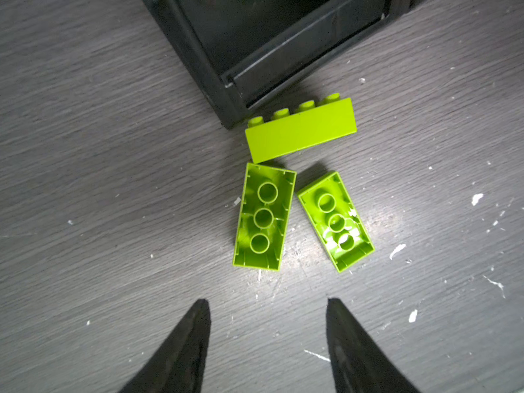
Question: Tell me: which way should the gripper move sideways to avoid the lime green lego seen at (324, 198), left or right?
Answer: left

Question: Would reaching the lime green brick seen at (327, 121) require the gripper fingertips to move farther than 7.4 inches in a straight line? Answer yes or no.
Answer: no

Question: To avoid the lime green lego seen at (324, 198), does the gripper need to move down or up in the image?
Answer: down

